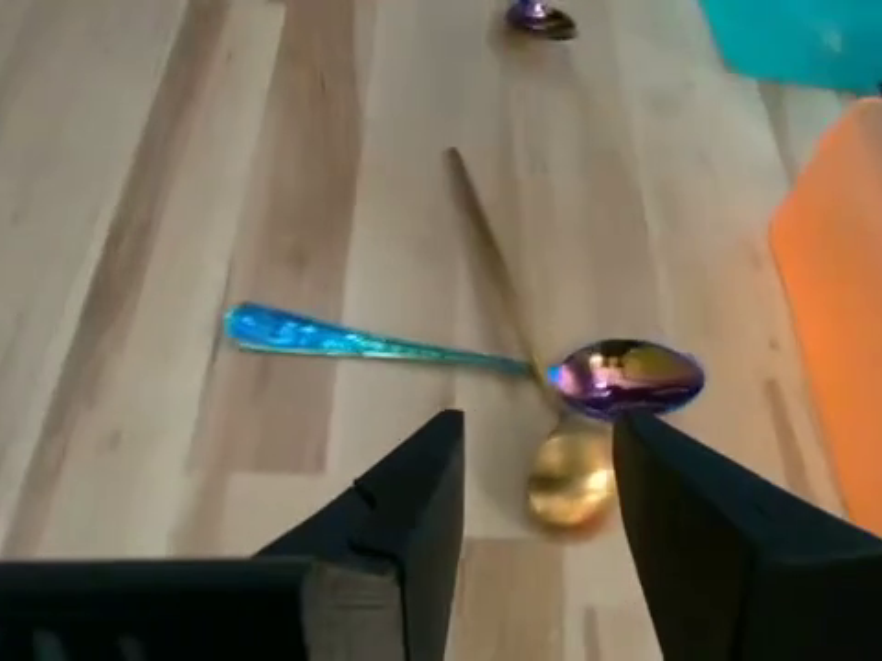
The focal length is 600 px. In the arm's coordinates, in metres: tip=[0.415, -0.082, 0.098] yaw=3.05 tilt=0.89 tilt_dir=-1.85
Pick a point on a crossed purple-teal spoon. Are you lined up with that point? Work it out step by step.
Crossed purple-teal spoon: pixel (473, 358)
Spot straight below the gripper: (446, 539)
Offset right in the picture ~ 0.007 m
Offset up in the picture ~ 0.067 m
Picture right, in the arm's axes = (cos(yaw), sin(yaw)) = (cos(3.05), sin(3.05)) = (-0.996, 0.091)
Picture up, in the arm's axes = (-sin(yaw), cos(yaw)) = (-0.091, -0.996)
Move = offset right * picture right + offset up * picture up = 0.007 * (-0.996, 0.091) + 0.067 * (-0.091, -0.996) = (-0.013, -0.066) m
Target = tip + move = (0.415, -0.082) + (-0.013, -0.066) = (0.402, -0.148) m
Distance to move = sqrt((-0.013)**2 + (-0.066)**2) = 0.067 m
Lined up (within 0.02 m)? 0.067 >= 0.02, so no
